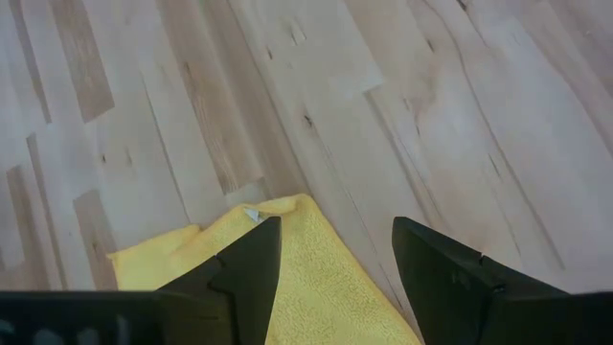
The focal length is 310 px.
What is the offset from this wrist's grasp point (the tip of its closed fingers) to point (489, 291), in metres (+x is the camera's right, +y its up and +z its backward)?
(0.024, -0.004, 0.051)

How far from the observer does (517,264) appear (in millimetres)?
225

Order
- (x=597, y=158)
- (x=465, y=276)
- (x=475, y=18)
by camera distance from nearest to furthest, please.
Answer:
(x=465, y=276)
(x=597, y=158)
(x=475, y=18)

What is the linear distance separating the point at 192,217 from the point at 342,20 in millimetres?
230

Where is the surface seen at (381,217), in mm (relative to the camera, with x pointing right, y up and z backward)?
(60, -35, -254)

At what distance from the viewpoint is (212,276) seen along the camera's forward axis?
0.064 meters

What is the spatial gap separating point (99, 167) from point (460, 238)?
364mm

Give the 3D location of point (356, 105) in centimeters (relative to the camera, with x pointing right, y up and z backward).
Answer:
(4.2, 5.9, -26.7)

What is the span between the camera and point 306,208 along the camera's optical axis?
0.269 metres

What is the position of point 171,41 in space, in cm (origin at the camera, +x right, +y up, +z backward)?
(-14.3, 14.0, -32.7)

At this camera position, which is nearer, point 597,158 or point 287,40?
point 597,158

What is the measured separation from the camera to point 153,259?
1.005 ft

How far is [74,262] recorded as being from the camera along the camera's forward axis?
337 mm

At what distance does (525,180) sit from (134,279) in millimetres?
360

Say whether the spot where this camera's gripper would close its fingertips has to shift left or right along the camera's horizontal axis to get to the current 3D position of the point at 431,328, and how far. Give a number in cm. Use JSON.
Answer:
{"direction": "right", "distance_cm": 2.2}

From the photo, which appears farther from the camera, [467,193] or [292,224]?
[292,224]

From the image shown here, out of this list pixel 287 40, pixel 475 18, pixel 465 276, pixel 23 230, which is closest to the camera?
pixel 465 276

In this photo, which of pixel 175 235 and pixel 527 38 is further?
pixel 175 235

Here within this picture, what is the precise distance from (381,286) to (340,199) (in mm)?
77

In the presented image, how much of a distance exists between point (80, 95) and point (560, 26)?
0.468m

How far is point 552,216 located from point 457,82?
12.0 centimetres

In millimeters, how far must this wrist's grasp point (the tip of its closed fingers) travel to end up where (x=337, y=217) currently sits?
156

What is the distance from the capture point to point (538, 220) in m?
0.223

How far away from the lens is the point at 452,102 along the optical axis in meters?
0.246

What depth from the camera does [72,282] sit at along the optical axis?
1.099 ft

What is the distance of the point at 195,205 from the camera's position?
30.1 cm

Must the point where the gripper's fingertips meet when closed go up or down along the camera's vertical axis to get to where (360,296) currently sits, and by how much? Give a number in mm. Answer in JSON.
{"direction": "down", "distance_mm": 79}
